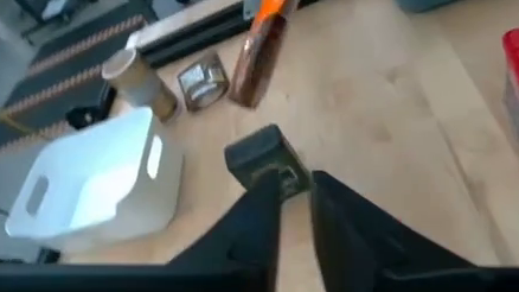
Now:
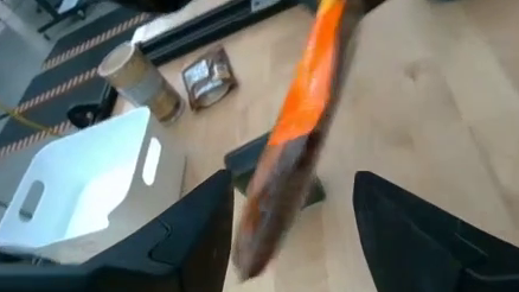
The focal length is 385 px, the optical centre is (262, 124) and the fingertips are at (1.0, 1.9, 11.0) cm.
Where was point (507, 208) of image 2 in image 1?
[469, 191]
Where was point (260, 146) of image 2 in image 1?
[261, 137]
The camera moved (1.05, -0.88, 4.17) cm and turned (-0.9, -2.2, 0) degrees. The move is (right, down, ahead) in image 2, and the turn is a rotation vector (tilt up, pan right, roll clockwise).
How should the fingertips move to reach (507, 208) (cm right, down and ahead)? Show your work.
Match in image 1: (469, 191)
Lens distortion: small
Corrected for the turn = (469, 191) rotated by (0.9, 2.2, 0) degrees = (488, 186)
Disparity in y = 186 − 208 = -22 px
Pixels from centre = 186 − 124 = 62 px
Depth = (focal length × move down − pixels from centre × move ahead) / disparity = (385 × (-0.88) − 62 × 4.17) / (-22) = (-338.8 − 258.54) / (-22) = -597.34 / (-22) = 27.2 cm
Right of the camera ≈ 17.5 cm
Down from the camera ≈ 6.0 cm
Offset = (right, down, depth) − fingertips = (17.5, 6.0, 27.2) − (1.0, 1.9, 11.0) = (16.5, 4.1, 16.2) cm
Between the fingers? no
